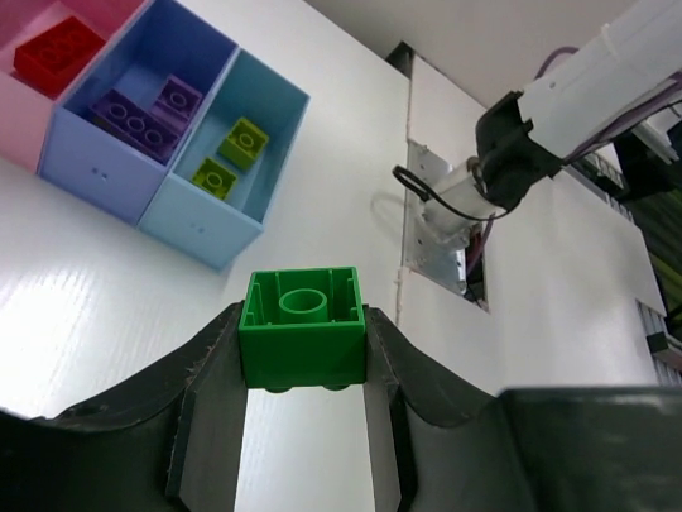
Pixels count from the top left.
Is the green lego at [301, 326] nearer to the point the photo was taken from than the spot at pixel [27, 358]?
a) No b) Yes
b)

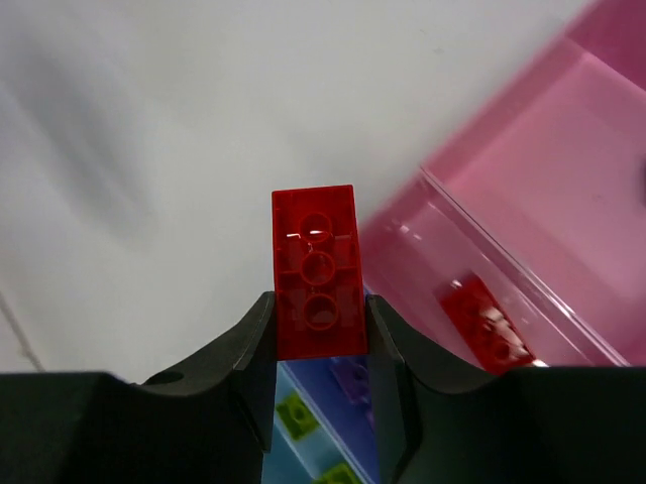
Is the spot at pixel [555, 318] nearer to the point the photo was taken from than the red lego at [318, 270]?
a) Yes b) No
b)

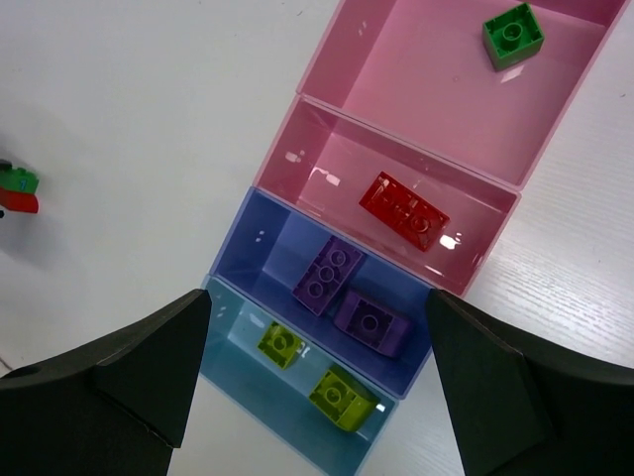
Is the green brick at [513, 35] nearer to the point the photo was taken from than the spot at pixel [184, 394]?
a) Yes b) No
b)

